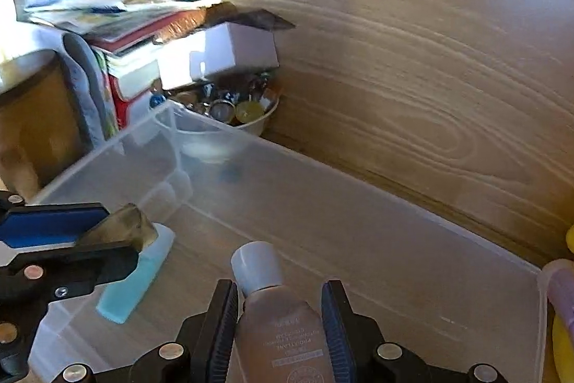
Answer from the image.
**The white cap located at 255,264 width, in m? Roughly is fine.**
It measures about 0.02 m.

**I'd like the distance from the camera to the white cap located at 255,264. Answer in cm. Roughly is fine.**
12 cm, roughly.

